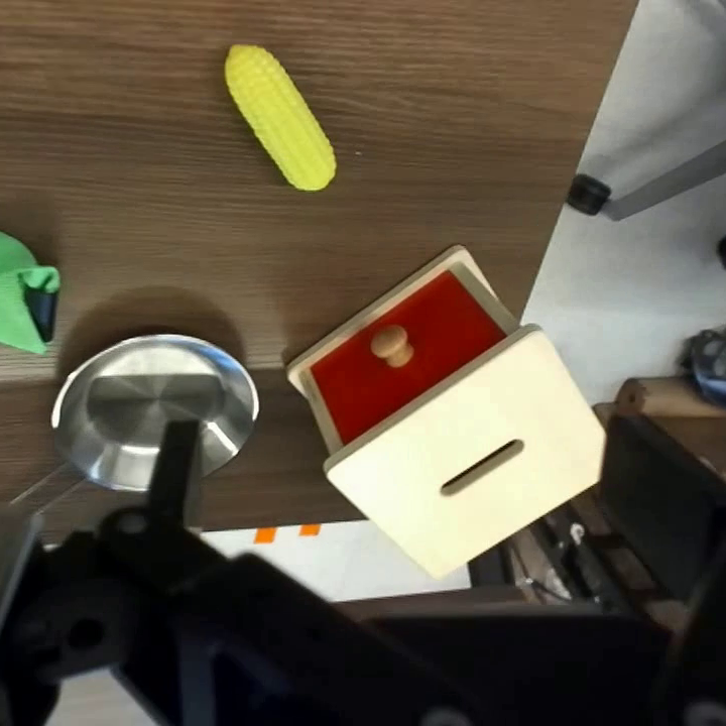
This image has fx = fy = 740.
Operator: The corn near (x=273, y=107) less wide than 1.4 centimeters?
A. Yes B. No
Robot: B
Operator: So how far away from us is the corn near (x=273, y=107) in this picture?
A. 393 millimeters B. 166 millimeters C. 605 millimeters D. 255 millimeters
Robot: A
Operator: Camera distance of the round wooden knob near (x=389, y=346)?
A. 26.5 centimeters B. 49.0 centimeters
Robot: B
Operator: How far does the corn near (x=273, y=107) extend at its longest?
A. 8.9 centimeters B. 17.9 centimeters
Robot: A
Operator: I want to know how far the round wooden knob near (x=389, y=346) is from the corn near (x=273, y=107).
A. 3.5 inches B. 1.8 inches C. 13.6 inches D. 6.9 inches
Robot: D
